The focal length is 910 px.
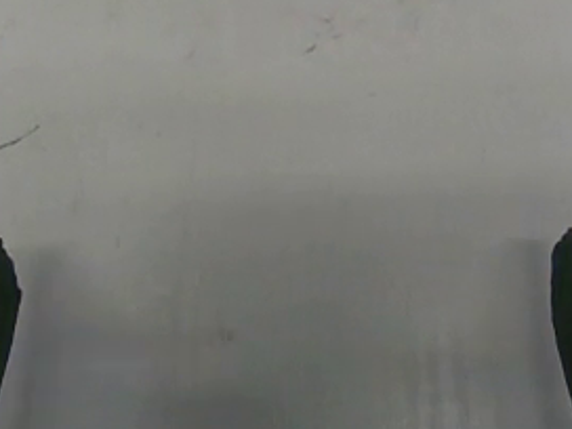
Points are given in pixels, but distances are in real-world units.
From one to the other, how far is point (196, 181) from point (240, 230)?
0.040 ft

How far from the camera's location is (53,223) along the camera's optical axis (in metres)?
0.165

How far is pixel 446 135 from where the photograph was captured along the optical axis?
16.2cm

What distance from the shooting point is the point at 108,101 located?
169mm

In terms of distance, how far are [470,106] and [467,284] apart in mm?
32

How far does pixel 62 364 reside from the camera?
160 mm

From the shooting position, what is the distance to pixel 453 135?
0.530ft

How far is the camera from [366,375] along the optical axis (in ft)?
0.507

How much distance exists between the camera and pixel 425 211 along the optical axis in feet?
0.522

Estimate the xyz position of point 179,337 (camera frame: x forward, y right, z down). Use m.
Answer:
(0.159, -0.018, 0.021)

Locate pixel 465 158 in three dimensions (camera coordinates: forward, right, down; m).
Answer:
(0.160, 0.032, -0.010)

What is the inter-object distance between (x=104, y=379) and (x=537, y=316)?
0.244 ft

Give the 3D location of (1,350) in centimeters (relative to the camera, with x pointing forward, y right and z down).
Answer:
(14.3, -4.4, 2.1)

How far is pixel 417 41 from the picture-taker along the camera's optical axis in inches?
6.52

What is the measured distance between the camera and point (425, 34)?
0.166 m

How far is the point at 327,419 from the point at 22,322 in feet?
0.184

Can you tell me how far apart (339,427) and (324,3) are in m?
0.077
